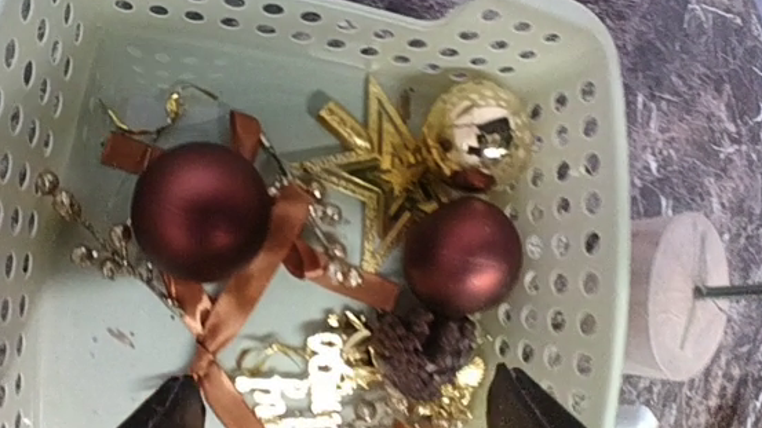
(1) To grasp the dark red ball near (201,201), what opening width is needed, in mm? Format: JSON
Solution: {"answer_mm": 45}
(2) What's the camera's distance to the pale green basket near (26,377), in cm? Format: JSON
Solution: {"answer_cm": 13}
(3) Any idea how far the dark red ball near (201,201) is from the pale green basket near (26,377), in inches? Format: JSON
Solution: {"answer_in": 4}
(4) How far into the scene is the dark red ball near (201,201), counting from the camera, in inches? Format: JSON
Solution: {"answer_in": 6}
